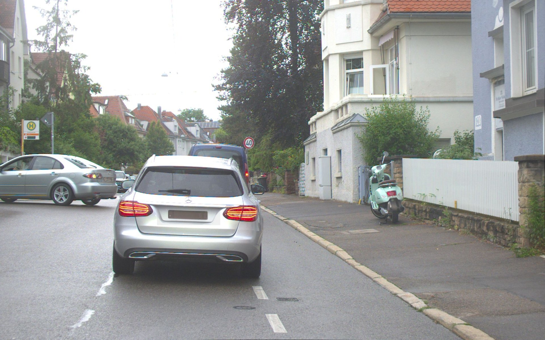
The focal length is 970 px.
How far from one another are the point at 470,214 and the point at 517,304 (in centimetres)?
777

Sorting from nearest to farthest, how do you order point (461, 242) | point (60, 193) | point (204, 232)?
point (204, 232) < point (461, 242) < point (60, 193)

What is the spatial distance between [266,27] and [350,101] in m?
10.8

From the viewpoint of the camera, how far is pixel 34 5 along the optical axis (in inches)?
3089

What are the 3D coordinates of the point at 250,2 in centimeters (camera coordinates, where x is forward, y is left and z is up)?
(4217, 88, 709)

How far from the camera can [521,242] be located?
14140mm

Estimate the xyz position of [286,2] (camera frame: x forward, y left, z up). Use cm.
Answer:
(4070, -68, 684)

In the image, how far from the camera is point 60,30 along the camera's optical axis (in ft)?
239

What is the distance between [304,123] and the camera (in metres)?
40.7

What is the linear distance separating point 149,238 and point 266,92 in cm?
3085

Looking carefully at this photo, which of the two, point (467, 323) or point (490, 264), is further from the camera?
point (490, 264)

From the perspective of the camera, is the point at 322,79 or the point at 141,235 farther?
the point at 322,79

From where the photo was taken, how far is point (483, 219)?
633 inches

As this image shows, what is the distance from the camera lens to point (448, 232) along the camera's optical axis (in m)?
17.2

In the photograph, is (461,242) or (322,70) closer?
(461,242)

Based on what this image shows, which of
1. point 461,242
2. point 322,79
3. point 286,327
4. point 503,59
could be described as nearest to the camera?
point 286,327

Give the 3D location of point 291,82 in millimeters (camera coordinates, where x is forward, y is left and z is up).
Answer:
(39986, -863, 3419)

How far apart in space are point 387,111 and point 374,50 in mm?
3681

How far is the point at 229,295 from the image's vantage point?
1050 cm

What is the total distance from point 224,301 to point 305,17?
1229 inches

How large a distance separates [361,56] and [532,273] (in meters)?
21.0

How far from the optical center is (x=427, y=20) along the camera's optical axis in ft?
93.1

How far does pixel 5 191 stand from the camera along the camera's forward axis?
2700 cm
